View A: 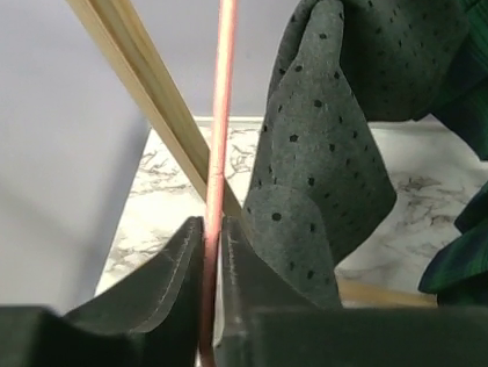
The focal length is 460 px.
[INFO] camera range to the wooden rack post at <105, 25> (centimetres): 20
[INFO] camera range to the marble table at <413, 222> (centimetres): 57
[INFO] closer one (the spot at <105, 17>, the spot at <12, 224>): spot at <105, 17>
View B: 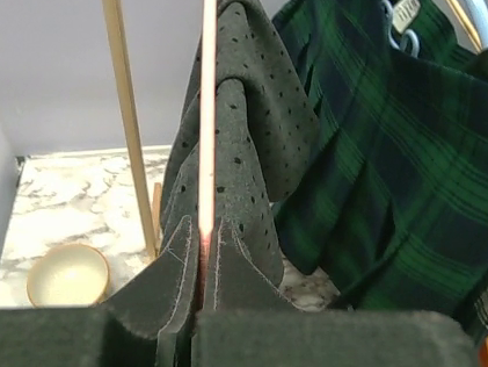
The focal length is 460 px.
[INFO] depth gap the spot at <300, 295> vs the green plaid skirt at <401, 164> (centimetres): 28
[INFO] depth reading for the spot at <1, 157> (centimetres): 78
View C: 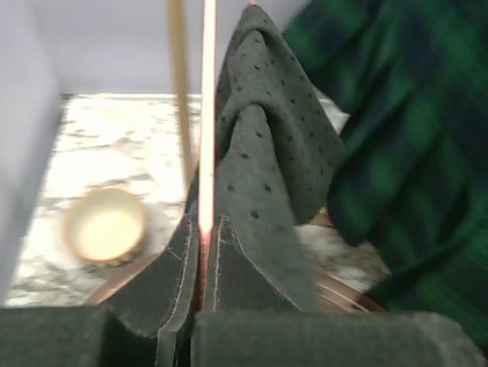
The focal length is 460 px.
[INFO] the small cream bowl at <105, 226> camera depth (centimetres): 64
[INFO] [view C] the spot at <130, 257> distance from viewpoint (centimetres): 62
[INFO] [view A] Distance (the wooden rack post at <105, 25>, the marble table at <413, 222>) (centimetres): 48
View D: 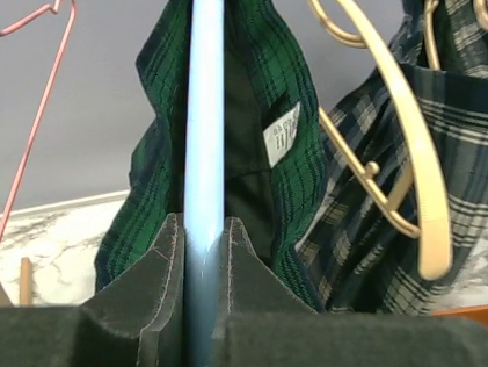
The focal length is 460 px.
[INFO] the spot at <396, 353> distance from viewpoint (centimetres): 3
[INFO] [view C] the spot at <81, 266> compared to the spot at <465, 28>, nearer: spot at <465, 28>
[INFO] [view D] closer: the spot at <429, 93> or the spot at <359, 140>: spot at <429, 93>
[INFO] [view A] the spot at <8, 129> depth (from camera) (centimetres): 48
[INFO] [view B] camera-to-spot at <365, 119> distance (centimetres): 45
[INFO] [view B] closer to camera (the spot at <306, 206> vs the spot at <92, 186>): spot at <306, 206>
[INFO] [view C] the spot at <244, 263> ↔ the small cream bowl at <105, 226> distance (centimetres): 58
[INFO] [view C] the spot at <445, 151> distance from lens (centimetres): 41
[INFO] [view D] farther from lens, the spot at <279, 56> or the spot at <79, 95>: spot at <79, 95>
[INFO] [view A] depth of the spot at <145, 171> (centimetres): 70
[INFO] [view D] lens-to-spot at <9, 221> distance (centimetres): 79
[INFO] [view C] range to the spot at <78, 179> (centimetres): 71
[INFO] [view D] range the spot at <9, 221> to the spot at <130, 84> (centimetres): 33
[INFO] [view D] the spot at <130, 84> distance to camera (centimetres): 71
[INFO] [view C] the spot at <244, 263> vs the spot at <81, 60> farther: spot at <81, 60>
